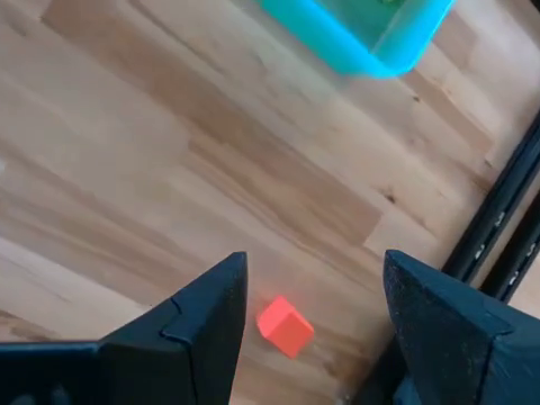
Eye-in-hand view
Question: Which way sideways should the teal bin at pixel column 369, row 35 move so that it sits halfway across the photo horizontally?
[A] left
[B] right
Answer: [A] left

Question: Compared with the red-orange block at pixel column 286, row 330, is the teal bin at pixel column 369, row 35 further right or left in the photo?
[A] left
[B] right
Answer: [B] right

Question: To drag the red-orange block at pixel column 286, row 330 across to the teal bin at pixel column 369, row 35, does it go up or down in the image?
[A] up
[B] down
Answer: [A] up

